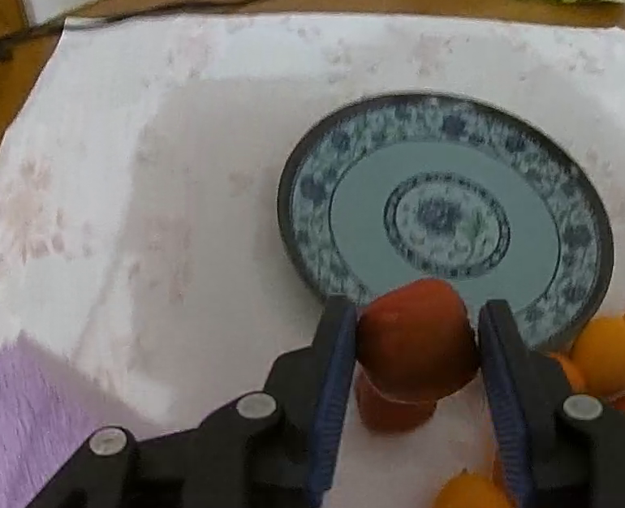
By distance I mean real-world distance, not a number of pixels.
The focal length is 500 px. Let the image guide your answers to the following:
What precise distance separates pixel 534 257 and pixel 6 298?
0.900 ft

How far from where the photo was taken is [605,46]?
0.372 meters

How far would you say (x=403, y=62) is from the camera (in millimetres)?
340

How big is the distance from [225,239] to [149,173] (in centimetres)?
6.6

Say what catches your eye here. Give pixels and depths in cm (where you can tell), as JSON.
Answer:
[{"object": "red apple", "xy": [415, 338], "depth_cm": 11.2}, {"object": "blue patterned plate", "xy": [446, 215], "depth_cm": 25.4}, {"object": "black cable", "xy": [191, 4]}]

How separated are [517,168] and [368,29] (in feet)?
0.600

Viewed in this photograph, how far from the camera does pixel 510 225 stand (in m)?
0.251

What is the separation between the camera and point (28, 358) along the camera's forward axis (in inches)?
7.75

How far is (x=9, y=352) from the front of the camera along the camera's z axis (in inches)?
7.71

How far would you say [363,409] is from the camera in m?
0.182

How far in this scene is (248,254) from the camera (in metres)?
0.243

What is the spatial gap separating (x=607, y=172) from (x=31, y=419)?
350mm

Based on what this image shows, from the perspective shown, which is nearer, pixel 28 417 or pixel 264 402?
pixel 264 402

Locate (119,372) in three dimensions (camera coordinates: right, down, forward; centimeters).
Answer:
(-8.7, 5.4, 20.6)

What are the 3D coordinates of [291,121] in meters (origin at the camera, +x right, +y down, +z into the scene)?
(-0.014, -0.081, 0.300)

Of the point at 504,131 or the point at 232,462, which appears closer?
the point at 232,462

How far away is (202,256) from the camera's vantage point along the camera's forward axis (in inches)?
9.50

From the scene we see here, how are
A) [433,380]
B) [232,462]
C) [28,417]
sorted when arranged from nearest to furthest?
[232,462] < [433,380] < [28,417]
